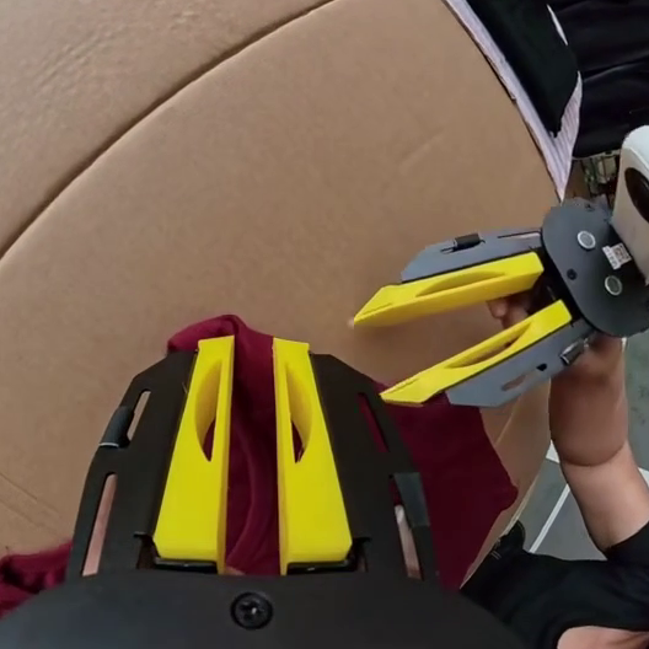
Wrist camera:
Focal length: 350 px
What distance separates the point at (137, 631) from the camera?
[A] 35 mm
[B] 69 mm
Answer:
A
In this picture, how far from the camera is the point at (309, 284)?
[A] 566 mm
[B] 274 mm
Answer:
B
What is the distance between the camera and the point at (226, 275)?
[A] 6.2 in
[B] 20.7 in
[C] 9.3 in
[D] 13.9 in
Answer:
C
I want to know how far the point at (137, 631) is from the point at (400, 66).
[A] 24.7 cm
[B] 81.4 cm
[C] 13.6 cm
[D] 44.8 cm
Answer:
D
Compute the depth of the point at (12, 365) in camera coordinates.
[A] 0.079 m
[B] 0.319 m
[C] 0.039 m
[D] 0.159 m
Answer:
D
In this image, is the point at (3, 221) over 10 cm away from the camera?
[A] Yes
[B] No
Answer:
A
